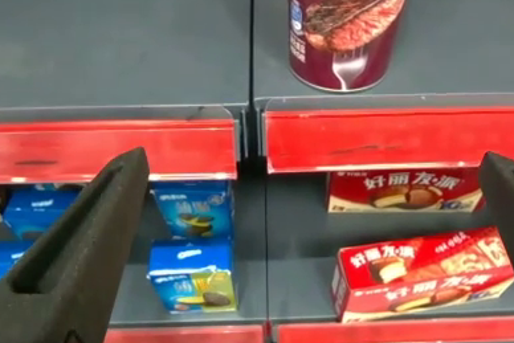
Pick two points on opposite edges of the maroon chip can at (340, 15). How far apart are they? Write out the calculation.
Actual size ≈ 5.9 cm
Opposite edges: (290, 15), (400, 15)
Size in pixels = 400 − 290 = 110 px
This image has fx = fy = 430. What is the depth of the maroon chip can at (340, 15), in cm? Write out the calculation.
Depth = focal length × actual size ÷ size in pixels = 430 × 5.9 ÷ 110 = 23.1 cm
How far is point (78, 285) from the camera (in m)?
0.080
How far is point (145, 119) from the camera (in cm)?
26.3
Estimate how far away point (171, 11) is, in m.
0.318
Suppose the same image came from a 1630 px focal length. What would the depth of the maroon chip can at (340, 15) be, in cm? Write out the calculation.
Depth = focal length × actual size ÷ size in pixels = 1630 × 5.9 ÷ 110 = 87.4 cm
